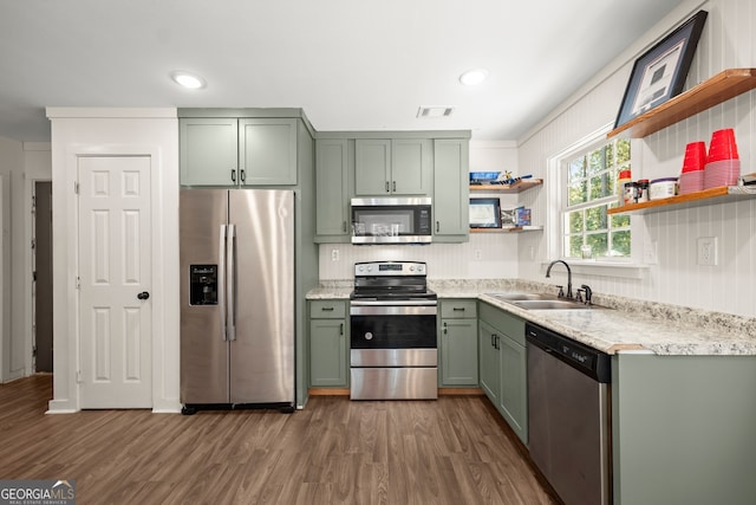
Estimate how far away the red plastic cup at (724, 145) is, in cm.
130.0
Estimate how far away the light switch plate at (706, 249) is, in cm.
152.3
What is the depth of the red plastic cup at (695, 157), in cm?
140.7
